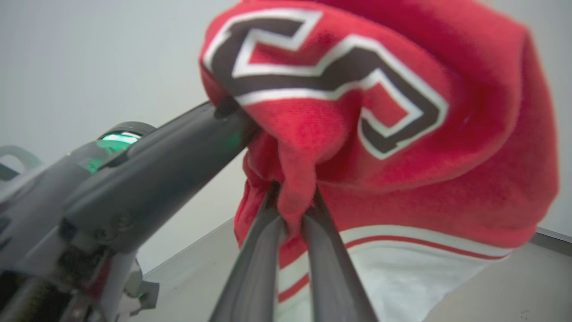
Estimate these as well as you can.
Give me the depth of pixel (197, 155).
8 cm from the camera.

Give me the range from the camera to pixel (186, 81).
Close to 59 cm.

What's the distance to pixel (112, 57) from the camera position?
51 cm from the camera.

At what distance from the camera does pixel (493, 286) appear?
The depth is 54 cm.

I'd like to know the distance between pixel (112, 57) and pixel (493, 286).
roughly 112 cm

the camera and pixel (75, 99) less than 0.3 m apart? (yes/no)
No.

